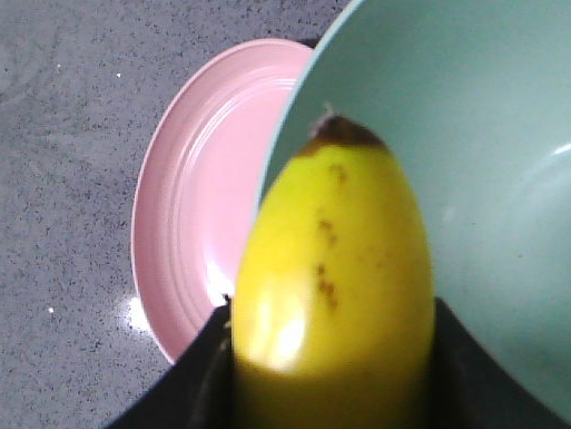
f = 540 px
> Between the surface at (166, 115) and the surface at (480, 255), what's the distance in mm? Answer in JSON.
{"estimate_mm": 229}
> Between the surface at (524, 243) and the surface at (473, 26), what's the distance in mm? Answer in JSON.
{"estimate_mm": 91}
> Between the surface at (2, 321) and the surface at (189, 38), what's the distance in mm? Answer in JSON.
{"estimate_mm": 352}
